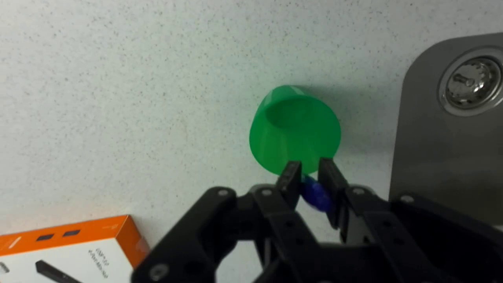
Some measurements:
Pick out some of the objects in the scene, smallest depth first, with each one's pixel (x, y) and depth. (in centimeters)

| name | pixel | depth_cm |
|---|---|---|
| green cup | [289, 123] | 31.3 |
| metal sink | [448, 148] | 34.1 |
| orange and white box | [108, 250] | 35.6 |

